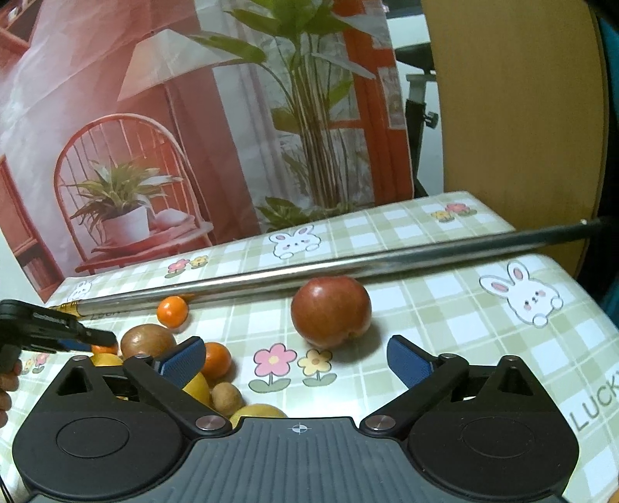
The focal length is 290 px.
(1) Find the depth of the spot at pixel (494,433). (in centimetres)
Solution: 4.5 centimetres.
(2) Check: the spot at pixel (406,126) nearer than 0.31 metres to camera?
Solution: No.
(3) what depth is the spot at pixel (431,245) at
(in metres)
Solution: 0.303 metres.
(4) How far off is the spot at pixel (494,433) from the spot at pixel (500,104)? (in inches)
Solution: 18.9 inches.
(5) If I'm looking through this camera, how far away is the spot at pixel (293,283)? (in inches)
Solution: 12.9 inches.
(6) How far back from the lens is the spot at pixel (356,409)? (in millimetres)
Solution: 206 millimetres.
